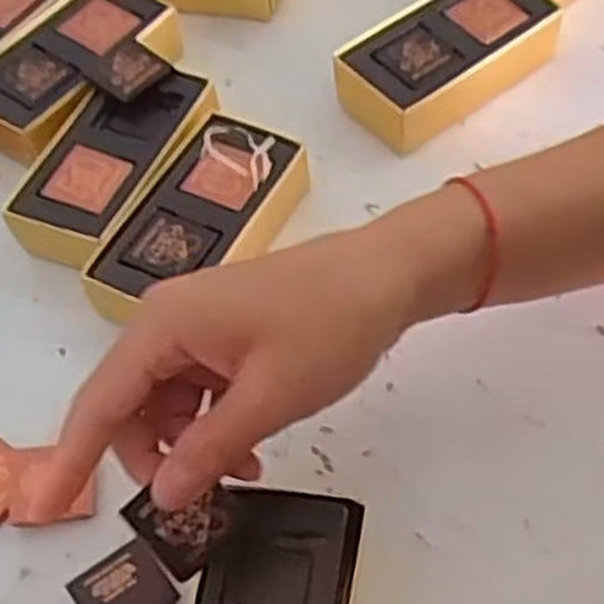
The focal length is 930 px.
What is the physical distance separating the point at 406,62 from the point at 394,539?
249mm

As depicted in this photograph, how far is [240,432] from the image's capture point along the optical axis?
302mm

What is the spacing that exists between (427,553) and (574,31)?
0.317m

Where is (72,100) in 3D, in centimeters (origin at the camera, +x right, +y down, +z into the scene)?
(-11.5, -10.0, 49.7)

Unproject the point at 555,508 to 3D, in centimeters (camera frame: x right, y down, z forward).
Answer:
(10.7, 8.6, 37.5)

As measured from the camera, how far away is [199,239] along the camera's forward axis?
43.5 cm

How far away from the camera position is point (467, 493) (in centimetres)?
38.3

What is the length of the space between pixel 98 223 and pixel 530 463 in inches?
8.92

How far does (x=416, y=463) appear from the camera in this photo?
0.392 m

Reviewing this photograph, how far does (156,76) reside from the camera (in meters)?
0.496

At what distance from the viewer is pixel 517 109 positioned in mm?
508

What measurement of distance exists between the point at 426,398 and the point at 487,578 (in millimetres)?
86

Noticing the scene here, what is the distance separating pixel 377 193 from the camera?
476mm

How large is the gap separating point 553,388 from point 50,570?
0.229m

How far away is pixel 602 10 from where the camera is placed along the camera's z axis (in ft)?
1.784

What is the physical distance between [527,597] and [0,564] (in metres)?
0.216

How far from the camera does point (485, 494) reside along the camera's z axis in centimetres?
38.2

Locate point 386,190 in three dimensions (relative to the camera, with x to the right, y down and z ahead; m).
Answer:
(0.043, -0.055, 0.477)
